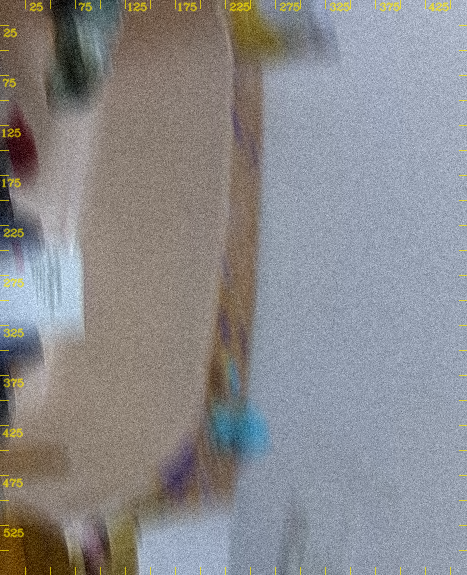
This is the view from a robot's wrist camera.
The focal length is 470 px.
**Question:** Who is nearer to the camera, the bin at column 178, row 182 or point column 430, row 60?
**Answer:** The bin at column 178, row 182

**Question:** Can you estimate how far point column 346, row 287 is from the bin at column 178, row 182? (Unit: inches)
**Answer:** 13.7 in

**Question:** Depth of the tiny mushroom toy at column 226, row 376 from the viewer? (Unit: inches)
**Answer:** 20.6 in

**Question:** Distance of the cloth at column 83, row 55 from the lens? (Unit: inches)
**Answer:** 7.2 in

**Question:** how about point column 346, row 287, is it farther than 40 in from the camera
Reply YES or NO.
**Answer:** NO

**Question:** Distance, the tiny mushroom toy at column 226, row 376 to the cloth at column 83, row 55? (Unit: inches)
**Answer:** 15.7 in

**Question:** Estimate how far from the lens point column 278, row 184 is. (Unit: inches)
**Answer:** 25.2 in

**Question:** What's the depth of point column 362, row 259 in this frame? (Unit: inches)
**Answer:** 22.9 in

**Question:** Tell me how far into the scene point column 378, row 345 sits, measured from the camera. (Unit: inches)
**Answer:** 22.1 in

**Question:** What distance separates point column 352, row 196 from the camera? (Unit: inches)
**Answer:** 23.4 in

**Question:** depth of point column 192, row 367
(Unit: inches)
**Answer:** 10.5 in

